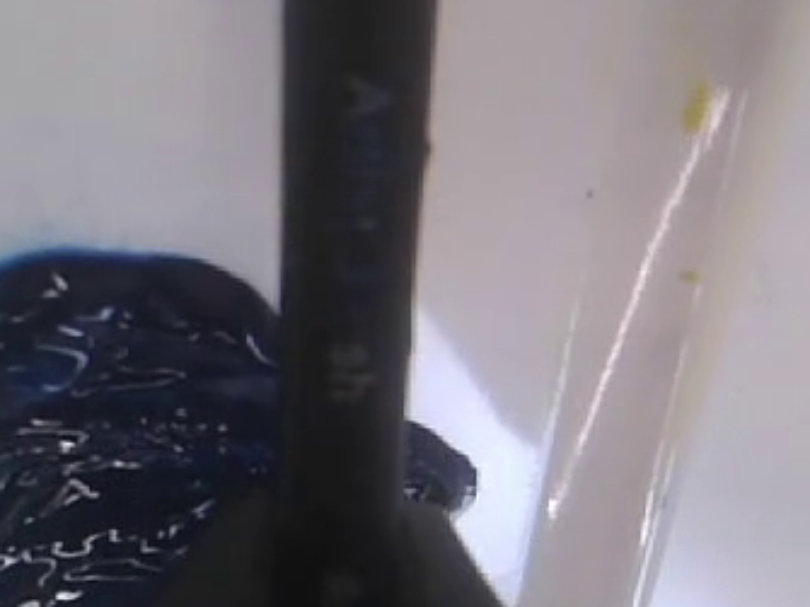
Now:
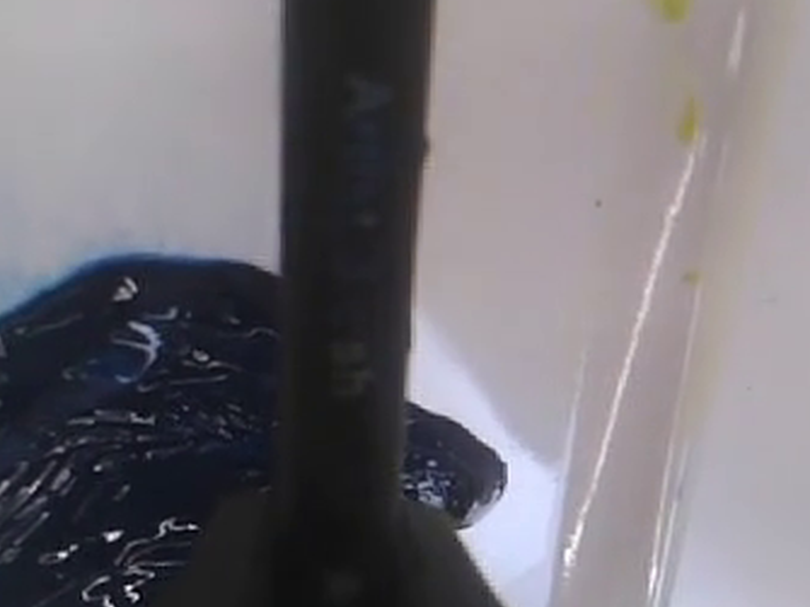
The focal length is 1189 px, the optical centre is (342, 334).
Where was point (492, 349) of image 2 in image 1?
[466, 351]
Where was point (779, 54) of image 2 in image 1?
[799, 33]
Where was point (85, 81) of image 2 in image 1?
[2, 53]
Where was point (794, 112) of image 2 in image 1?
out of view
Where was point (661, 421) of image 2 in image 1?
[647, 426]
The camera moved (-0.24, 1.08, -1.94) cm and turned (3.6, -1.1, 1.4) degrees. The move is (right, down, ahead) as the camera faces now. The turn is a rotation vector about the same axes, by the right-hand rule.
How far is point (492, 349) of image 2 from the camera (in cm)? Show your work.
In image 1: (466, 351)
Lens distortion: small
Corrected for the turn = (466, 351) rotated by (-3.6, 1.1, -1.4) degrees = (491, 423)
Disparity in y = 423 - 349 = 74 px
Pixels from centre = 423 - 334 = 89 px
Depth = (focal length * move down - pixels from centre * move ahead) / disparity = (1189 * 1.08 - 89 * (-1.94)) / 74 = (1284.12 - (-172.66)) / 74 = 1456.78 / 74 = 19.7 cm
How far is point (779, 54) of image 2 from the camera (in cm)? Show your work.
In image 1: (799, 33)
Lens distortion: small
Corrected for the turn = (799, 33) rotated by (-3.6, 1.1, -1.4) degrees = (812, 98)
Disparity in y = 98 - 54 = 44 px
Pixels from centre = 98 - 334 = -236 px
Depth = (focal length * move down - pixels from centre * move ahead) / disparity = (1189 * 1.08 - (-236) * (-1.94)) / 44 = (1284.12 - 457.84) / 44 = 826.28 / 44 = 18.8 cm
